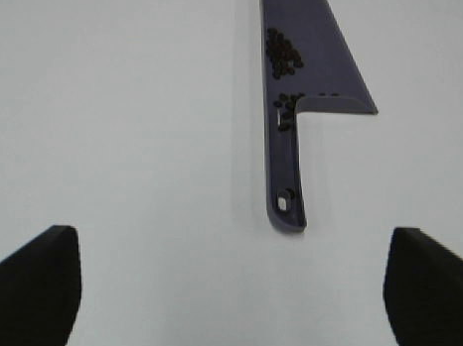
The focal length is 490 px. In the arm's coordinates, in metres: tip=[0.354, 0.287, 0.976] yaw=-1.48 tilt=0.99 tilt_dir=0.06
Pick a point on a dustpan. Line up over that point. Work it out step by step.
Dustpan: pixel (311, 36)
Where the gripper would land: below the image
Error right in the image ≈ 0.087 m
Error up in the image ≈ 0.303 m
Image right, in the arm's axes = (cos(yaw), sin(yaw)) = (cos(-1.48), sin(-1.48)) = (0.091, -0.996)
Image up, in the arm's axes = (-sin(yaw), cos(yaw)) = (0.996, 0.091)
Move = error right × image right + error up × image up = 0.087 × (0.091, -0.996) + 0.303 × (0.996, 0.091) = (0.310, -0.059) m
Target = tip + move = (0.354, 0.287) + (0.310, -0.059) = (0.664, 0.228) m
Length of the move = √(0.310² + (-0.059)²) = 0.316 m
Lined up already (within 0.02 m)? 0.316 ≥ 0.02, so no
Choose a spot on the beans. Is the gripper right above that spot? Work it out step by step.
Beans: pixel (283, 54)
Where the gripper would land: below the image
Error right in the image ≈ 0.058 m
Error up in the image ≈ 0.277 m
Image right, in the arm's axes = (cos(yaw), sin(yaw)) = (cos(-1.48), sin(-1.48)) = (0.091, -0.996)
Image up, in the arm's axes = (-sin(yaw), cos(yaw)) = (0.996, 0.091)
Move = error right × image right + error up × image up = 0.058 × (0.091, -0.996) + 0.277 × (0.996, 0.091) = (0.281, -0.033) m
Target = tip + move = (0.354, 0.287) + (0.281, -0.033) = (0.635, 0.254) m
Length of the move = √(0.281² + (-0.033)²) = 0.283 m
Lined up (within 0.02 m)? 0.283 ≥ 0.02, so no
